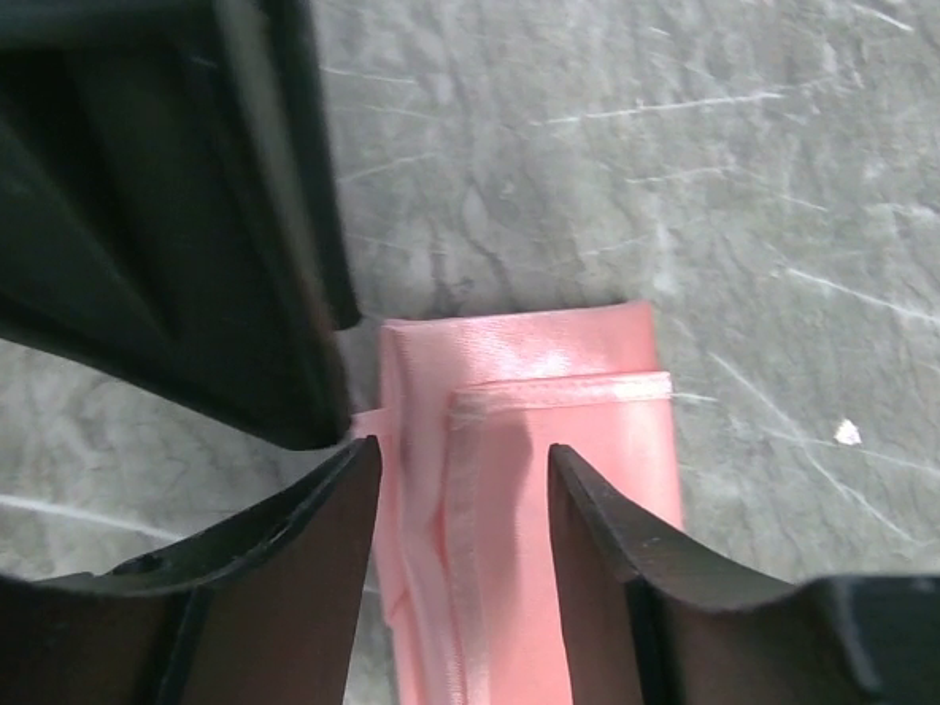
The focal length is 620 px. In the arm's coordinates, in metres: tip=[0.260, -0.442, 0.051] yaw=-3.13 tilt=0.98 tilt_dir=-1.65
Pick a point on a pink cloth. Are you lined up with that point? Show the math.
Pink cloth: pixel (480, 392)
Going straight down, the gripper lands at: (458, 458)
Error right in the image ≈ 0.005 m
Error up in the image ≈ 0.017 m
Image right, in the arm's axes = (cos(yaw), sin(yaw)) = (cos(-3.13), sin(-3.13)) = (-1.000, -0.012)
Image up, in the arm's axes = (-sin(yaw), cos(yaw)) = (0.012, -1.000)
Move = error right × image right + error up × image up = 0.005 × (-1.000, -0.012) + 0.017 × (0.012, -1.000) = (-0.005, -0.017) m
Target = tip + move = (0.260, -0.442) + (-0.005, -0.017) = (0.255, -0.459) m
Distance to move = √((-0.005)² + (-0.017)²) = 0.018 m
Lined up (within 0.02 m)? 0.018 < 0.02, so yes
